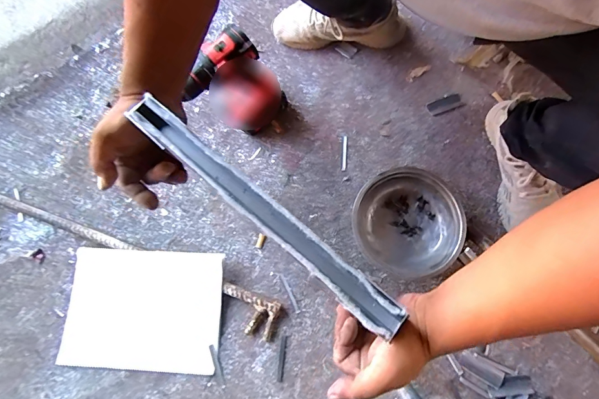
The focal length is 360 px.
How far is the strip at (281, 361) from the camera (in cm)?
66.7
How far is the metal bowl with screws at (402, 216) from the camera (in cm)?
69.8
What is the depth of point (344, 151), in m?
0.765
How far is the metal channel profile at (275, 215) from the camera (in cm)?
38.4
